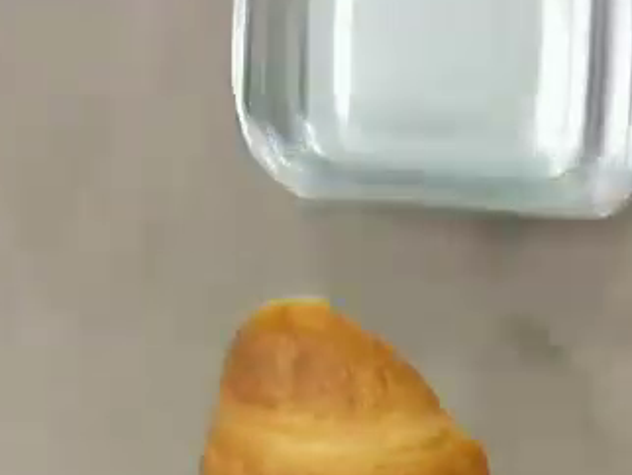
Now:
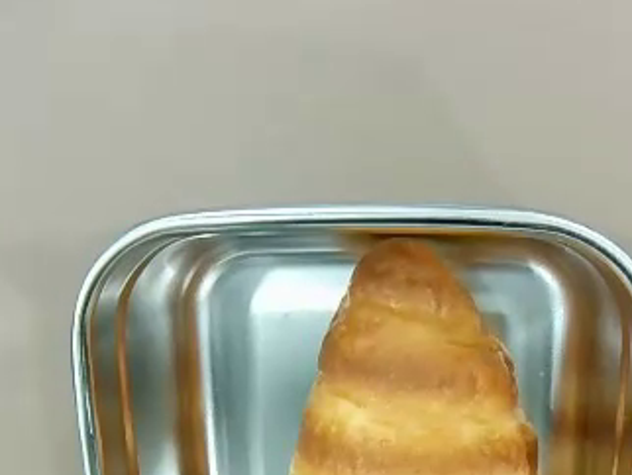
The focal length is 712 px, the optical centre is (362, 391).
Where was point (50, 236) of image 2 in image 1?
out of view
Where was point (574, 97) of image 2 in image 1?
out of view
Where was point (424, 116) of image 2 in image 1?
out of view
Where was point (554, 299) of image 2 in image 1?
out of view
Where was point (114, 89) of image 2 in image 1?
out of view
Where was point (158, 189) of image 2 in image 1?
out of view
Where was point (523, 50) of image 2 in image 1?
out of view
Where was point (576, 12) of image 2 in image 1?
out of view
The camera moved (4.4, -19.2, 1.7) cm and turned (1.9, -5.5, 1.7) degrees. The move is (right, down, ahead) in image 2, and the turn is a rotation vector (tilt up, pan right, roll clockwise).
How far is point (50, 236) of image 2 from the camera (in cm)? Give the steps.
Match in image 1: out of view, so can't triangulate
Estimated depth ≈ 20.4 cm
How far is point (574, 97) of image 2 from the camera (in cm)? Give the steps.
Match in image 1: out of view, so can't triangulate
Estimated depth ≈ 17.4 cm
